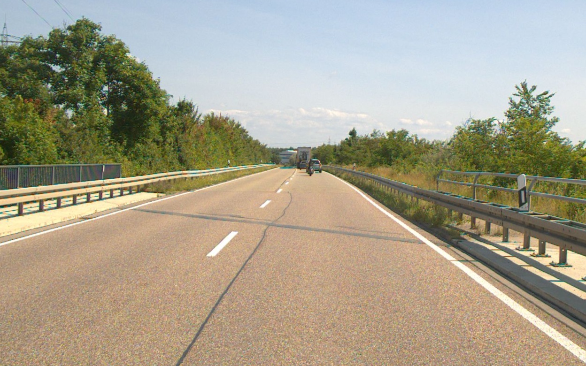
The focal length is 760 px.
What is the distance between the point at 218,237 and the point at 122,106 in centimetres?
3071

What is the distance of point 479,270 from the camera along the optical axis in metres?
10.6

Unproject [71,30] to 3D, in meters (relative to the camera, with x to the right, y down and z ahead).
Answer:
(-10.79, -7.08, 37.41)

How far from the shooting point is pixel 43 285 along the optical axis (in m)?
9.31

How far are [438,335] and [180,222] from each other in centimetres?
1266

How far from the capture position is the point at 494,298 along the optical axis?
8514mm

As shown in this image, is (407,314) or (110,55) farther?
(110,55)

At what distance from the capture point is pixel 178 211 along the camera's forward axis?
22.4 m

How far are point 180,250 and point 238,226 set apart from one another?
15.1ft

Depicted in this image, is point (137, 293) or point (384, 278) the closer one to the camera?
point (137, 293)

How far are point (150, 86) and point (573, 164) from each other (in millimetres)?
24758

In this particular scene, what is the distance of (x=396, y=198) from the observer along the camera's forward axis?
91.3ft

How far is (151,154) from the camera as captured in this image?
47.3m

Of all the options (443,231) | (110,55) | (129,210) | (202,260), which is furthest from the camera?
(110,55)

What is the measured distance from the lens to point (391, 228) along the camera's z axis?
17.7m

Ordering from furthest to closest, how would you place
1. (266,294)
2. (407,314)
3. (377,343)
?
(266,294) > (407,314) > (377,343)

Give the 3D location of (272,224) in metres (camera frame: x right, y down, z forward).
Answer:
(-0.48, 0.95, 18.40)

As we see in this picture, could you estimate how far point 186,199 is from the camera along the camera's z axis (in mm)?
29198

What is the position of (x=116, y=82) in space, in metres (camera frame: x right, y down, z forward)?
(-10.23, -5.59, 44.47)

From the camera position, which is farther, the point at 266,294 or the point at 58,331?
the point at 266,294

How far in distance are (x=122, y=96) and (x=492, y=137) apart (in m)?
22.8

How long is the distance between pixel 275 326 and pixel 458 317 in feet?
6.13

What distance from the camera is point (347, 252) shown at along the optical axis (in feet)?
41.7
